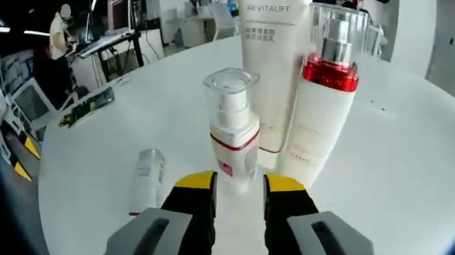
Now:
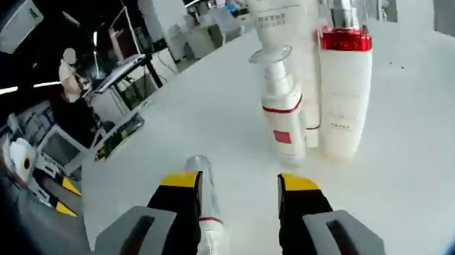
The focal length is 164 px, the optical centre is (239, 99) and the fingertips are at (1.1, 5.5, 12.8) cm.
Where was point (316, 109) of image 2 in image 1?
[280, 136]
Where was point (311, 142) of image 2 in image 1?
[269, 164]
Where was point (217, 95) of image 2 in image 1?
[189, 91]
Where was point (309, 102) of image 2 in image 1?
[274, 127]
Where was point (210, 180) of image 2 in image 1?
[159, 177]
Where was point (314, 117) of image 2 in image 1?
[276, 142]
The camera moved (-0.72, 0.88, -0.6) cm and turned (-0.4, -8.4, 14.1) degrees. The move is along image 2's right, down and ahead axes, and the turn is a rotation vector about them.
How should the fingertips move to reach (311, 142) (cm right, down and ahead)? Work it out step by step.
Match in image 1: (269, 164)
Lens distortion: small
Without the rotation = (269, 164) rotated by (0.4, 8.4, -14.1) degrees = (310, 153)
Parallax in y = 153 - 142 = 11 px
Pixels from centre = 153 - 99 = 54 px
Depth = (focal length * move down - pixels from centre * move ahead) / parallax = (164 * 0.88 - 54 * (-0.6)) / 11 = (144.32 - (-32.4)) / 11 = 176.72 / 11 = 16.1 cm
Right of the camera ≈ 7.8 cm
Down from the camera ≈ 4.7 cm
Offset = (right, down, depth) - fingertips = (7.8, 4.7, 16.1) - (1.1, 5.5, 12.8) = (6.7, -0.8, 3.3) cm
Is that point where the fingertips would close? no
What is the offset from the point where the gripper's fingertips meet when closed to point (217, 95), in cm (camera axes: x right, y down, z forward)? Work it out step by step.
Match in image 1: (189, 91)
Lens distortion: small
Without the rotation = (189, 91) rotated by (0.4, 8.4, -14.1) degrees = (214, 99)
Parallax in y = 99 - 95 = 4 px, too small to triangulate
Depth ≈ 35.2 cm
Right of the camera ≈ -4.9 cm
Down from the camera ≈ -0.9 cm
Offset = (right, down, depth) - fingertips = (-4.9, -0.9, 35.2) - (1.1, 5.5, 12.8) = (-6.0, -6.4, 22.4) cm
Is that point where the fingertips would close? no
